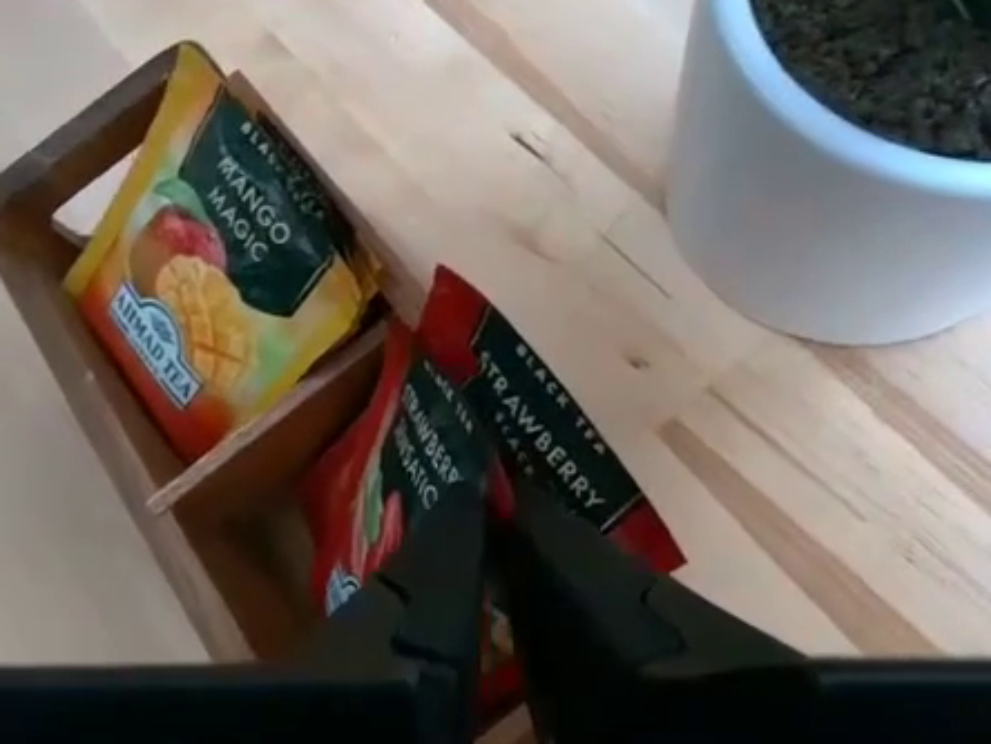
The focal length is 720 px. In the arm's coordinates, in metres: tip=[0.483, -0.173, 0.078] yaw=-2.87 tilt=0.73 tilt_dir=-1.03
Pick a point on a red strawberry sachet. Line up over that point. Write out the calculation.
Red strawberry sachet: at (543, 439)
Going straight down, the gripper lands at: (539, 560)
Error right in the picture ~ 0.007 m
Error up in the picture ~ 0.010 m
Picture right, in the arm's axes = (cos(yaw), sin(yaw)) = (cos(-2.87), sin(-2.87)) = (-0.963, -0.268)
Picture up, in the arm's axes = (-sin(yaw), cos(yaw)) = (0.268, -0.963)
Move = error right * picture right + error up * picture up = 0.007 * (-0.963, -0.268) + 0.010 * (0.268, -0.963) = (-0.004, -0.012) m
New position = tip + move = (0.483, -0.173) + (-0.004, -0.012) = (0.479, -0.185) m
Length of the move = sqrt((-0.004)**2 + (-0.012)**2) = 0.013 m
Lined up before moving (within 0.02 m)? 0.013 < 0.02, so yes
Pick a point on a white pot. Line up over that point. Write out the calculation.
White pot: at (913, 195)
Going straight down, the gripper lands at: (539, 560)
Error right in the picture ~ 0.068 m
Error up in the picture ~ 0.049 m
Picture right, in the arm's axes = (cos(yaw), sin(yaw)) = (cos(-2.87), sin(-2.87)) = (-0.963, -0.268)
Picture up, in the arm's axes = (-sin(yaw), cos(yaw)) = (0.268, -0.963)
Move = error right * picture right + error up * picture up = 0.068 * (-0.963, -0.268) + 0.049 * (0.268, -0.963) = (-0.052, -0.065) m
New position = tip + move = (0.483, -0.173) + (-0.052, -0.065) = (0.431, -0.238) m
Length of the move = sqrt((-0.052)**2 + (-0.065)**2) = 0.083 m
Lined up before moving (within 0.02 m)? 0.083 >= 0.02, so no
